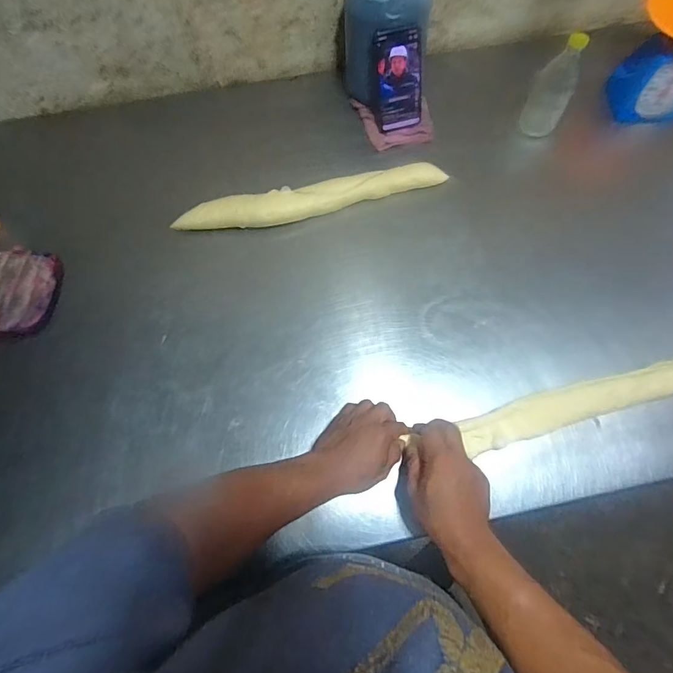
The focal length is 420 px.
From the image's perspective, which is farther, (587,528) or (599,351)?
(587,528)

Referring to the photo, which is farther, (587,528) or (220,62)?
(587,528)

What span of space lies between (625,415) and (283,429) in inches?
19.44

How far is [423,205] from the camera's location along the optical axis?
2.444ft

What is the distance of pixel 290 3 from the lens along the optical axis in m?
0.716

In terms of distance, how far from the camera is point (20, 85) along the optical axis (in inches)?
29.83

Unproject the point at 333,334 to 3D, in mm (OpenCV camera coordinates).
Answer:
(-4, -5, 658)

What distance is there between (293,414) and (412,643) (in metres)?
0.356

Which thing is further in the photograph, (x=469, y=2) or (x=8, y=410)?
(x=469, y=2)

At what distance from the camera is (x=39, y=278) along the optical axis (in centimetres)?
69.0

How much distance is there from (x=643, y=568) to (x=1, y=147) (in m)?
1.869

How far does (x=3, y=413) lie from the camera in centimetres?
65.6

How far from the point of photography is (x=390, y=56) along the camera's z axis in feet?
2.190

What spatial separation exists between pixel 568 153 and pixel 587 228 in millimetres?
177

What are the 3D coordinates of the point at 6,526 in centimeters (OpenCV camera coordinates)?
(-44.1, 25.2, 58.8)

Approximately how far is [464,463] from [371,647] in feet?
0.785

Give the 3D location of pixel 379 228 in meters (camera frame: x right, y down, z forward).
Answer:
(0.076, -0.188, 0.714)

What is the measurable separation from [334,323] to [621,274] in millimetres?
476

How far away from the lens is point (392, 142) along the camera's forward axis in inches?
30.51

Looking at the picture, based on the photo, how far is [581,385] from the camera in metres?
0.592

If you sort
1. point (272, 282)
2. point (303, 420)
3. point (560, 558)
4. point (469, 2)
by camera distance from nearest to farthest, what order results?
point (303, 420) → point (272, 282) → point (469, 2) → point (560, 558)

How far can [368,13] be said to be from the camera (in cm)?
64.5

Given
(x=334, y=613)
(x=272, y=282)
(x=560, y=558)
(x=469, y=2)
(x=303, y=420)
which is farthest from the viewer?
(x=560, y=558)
